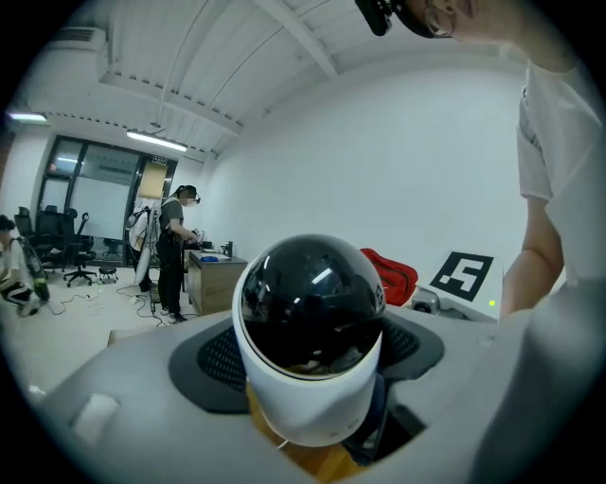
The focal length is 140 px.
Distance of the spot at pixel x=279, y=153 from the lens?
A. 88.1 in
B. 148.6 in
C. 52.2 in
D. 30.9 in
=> C. 52.2 in
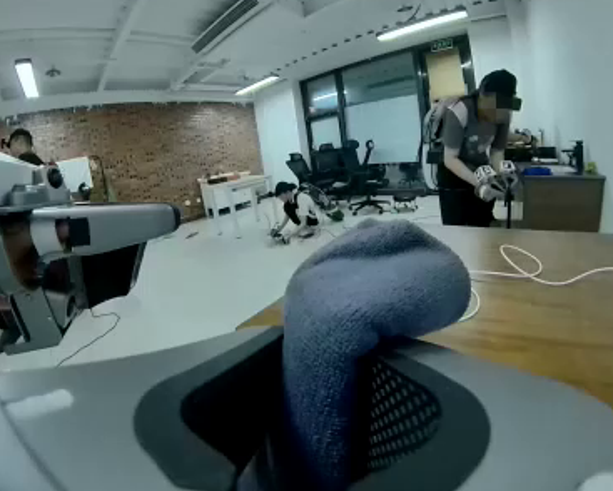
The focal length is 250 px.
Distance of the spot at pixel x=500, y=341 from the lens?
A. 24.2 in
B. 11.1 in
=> B. 11.1 in
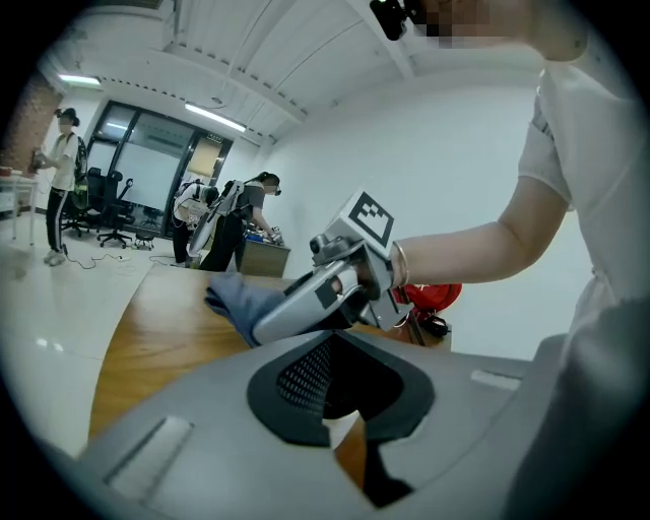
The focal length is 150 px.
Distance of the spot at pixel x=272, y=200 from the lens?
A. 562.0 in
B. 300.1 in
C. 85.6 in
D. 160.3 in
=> C. 85.6 in
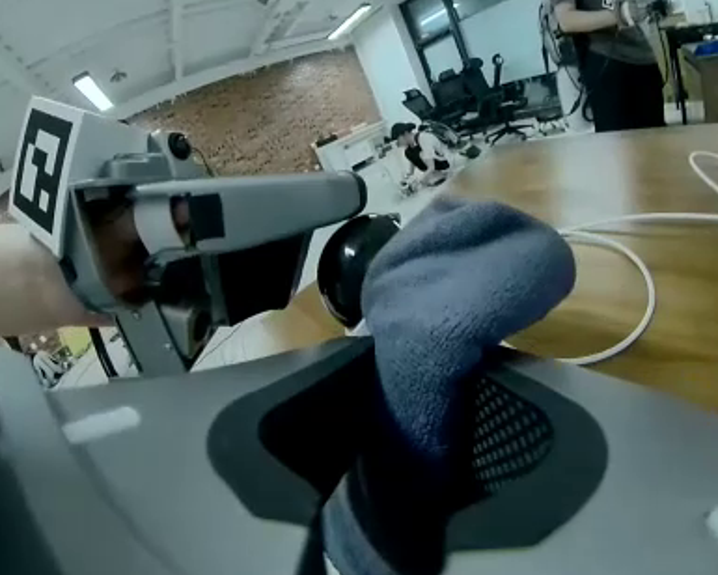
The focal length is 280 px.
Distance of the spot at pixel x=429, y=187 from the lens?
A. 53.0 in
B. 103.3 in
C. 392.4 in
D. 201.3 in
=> B. 103.3 in
